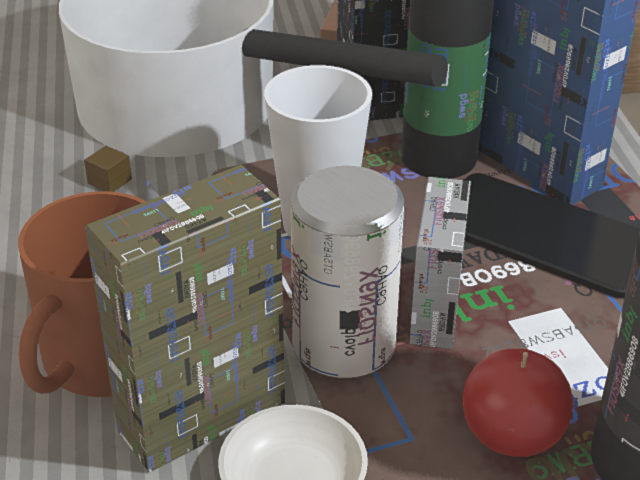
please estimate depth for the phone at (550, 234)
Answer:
81.4 cm.
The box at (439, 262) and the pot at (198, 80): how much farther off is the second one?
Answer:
17.3 cm.
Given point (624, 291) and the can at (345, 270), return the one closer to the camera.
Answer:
The can at (345, 270).
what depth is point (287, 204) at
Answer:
80.2 cm.
